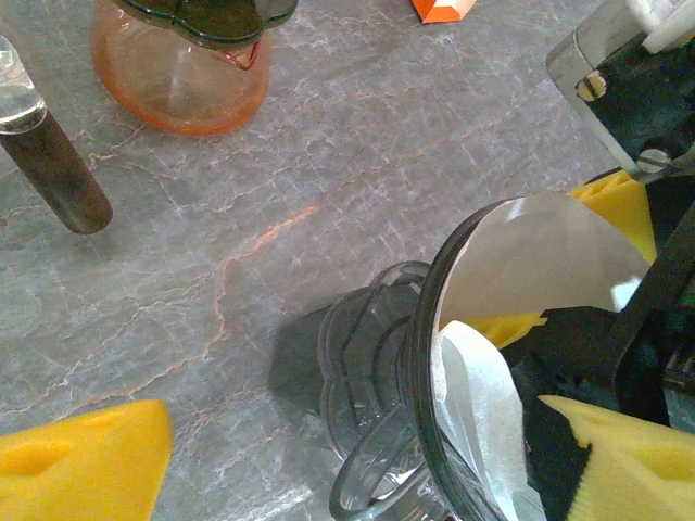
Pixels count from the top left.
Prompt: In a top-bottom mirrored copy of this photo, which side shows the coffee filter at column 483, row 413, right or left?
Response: Right

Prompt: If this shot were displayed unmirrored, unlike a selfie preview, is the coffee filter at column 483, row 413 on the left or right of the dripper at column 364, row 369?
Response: Right

